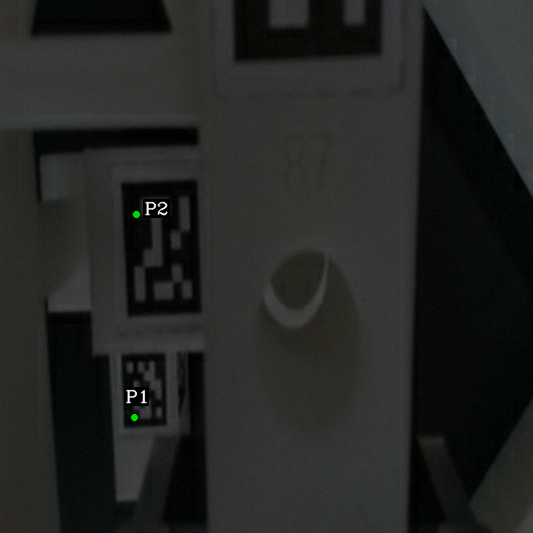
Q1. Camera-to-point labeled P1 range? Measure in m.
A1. 0.179

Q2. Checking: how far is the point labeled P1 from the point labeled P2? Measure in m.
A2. 0.097

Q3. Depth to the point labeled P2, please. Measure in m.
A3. 0.099

